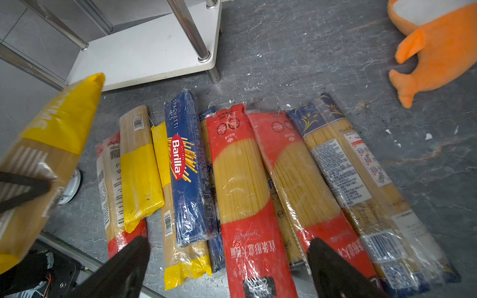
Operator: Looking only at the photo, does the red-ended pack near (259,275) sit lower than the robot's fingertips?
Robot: Yes.
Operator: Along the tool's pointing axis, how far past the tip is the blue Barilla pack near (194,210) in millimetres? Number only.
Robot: 124
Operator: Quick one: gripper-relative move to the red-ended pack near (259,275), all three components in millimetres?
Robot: right 39; down 131; forward 53
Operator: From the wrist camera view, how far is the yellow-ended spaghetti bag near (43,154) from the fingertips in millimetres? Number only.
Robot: 276
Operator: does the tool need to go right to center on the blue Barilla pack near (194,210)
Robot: No.
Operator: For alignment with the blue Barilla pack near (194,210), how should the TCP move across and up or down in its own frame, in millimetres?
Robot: left 48; down 103
